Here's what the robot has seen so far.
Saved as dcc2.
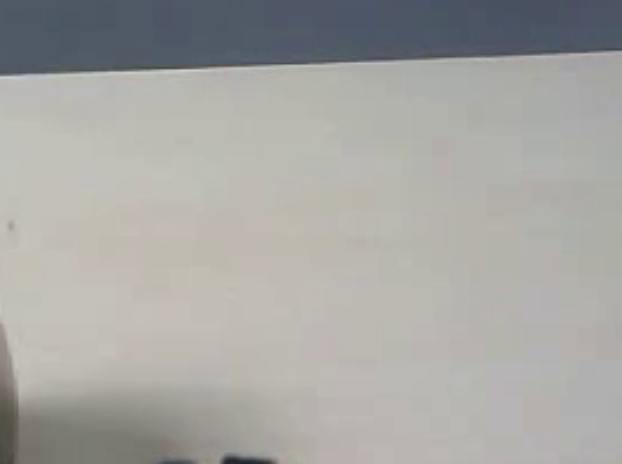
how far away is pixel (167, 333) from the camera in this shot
45.2 cm
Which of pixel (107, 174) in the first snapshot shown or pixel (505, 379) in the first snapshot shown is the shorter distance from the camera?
Pixel (505, 379) in the first snapshot shown
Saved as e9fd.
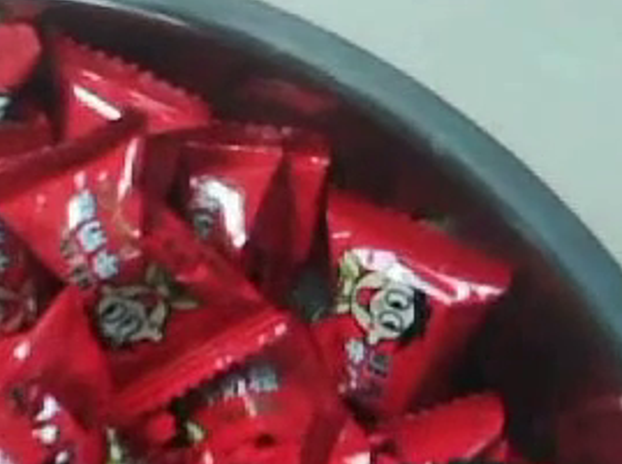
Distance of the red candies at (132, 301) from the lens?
16.8 cm
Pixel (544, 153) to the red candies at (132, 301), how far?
8.5 cm
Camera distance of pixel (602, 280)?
16.4 cm
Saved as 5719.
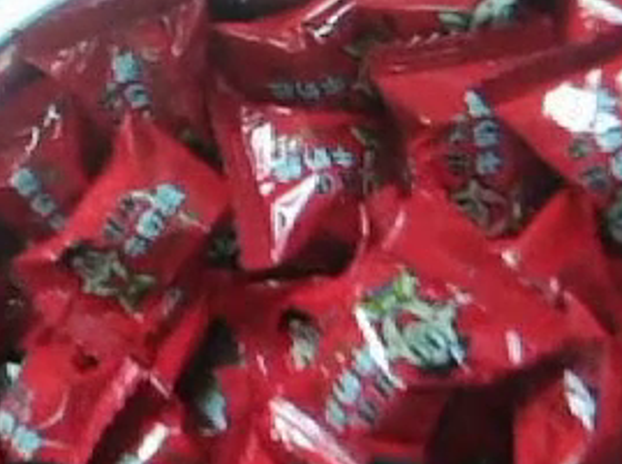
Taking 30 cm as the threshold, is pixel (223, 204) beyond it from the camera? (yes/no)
No
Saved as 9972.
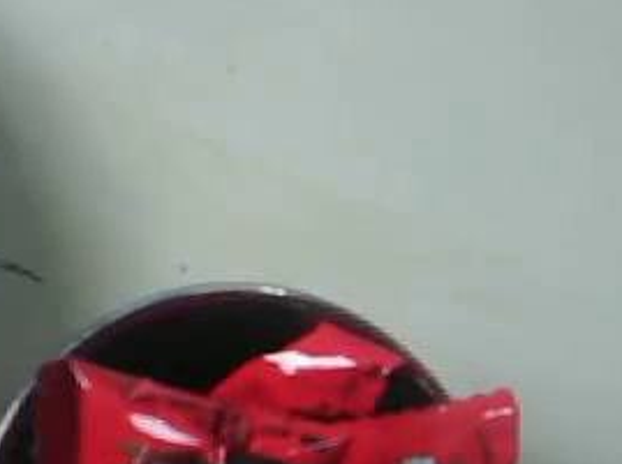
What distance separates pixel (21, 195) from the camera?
22.7 cm
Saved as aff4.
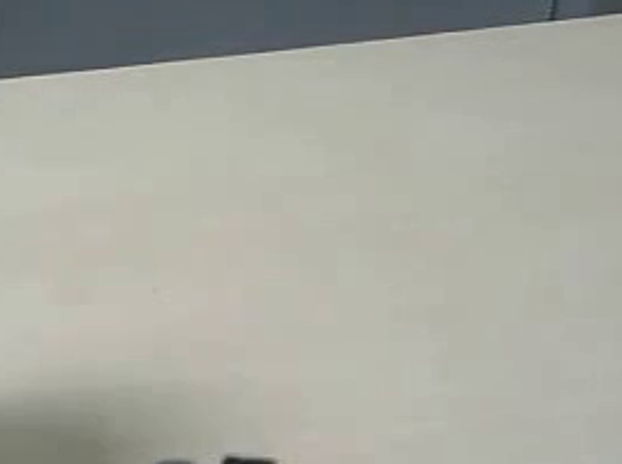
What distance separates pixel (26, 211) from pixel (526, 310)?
23.3 cm
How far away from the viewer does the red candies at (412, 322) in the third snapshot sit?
16.3 cm
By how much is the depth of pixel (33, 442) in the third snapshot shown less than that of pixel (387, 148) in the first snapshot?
40.8 cm
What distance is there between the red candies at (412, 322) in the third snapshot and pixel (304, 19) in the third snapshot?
5.7 cm
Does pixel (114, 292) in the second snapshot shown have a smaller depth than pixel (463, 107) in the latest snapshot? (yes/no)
Yes
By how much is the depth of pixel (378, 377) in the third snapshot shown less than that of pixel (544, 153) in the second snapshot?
5.2 cm
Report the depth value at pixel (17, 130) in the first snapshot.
60.0 cm
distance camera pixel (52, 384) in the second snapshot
17.0 cm
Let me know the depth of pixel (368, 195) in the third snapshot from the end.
18.8 cm
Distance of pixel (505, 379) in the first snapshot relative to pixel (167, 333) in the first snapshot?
13.2 cm
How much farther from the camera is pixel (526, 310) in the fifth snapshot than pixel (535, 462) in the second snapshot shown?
27.9 cm
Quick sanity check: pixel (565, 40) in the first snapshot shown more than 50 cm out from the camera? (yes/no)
Yes
